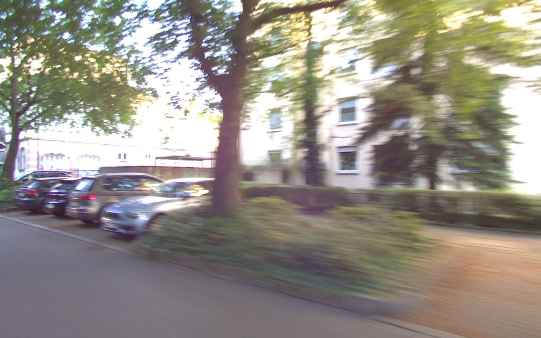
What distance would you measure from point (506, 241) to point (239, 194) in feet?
19.4

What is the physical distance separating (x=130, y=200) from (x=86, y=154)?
1117 inches

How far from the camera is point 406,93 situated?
12.8 m

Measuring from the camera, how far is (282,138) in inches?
573

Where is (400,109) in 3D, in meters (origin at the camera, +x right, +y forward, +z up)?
(4.87, 13.51, 2.17)

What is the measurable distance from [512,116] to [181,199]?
10.7 m

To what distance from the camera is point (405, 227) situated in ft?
23.1

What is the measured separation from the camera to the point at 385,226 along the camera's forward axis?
24.5ft

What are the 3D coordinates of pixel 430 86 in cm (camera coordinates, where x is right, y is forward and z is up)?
(595, 1348, 299)

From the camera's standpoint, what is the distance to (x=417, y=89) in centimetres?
1271

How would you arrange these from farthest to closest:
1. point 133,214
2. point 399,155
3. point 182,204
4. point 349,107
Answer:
point 349,107
point 399,155
point 182,204
point 133,214

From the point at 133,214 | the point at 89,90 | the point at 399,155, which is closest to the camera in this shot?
the point at 133,214

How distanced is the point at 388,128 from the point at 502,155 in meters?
4.73

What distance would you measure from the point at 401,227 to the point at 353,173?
13500 mm

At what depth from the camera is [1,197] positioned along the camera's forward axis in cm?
1404

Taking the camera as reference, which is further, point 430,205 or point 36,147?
point 36,147

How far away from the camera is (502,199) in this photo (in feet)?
30.3

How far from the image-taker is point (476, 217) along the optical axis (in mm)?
9584

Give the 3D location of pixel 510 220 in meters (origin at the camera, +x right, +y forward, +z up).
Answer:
(6.02, 9.29, -1.25)

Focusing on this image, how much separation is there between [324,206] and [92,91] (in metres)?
8.98

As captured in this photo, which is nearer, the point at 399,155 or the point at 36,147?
the point at 399,155

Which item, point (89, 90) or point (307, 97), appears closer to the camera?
point (89, 90)

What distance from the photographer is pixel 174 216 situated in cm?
822
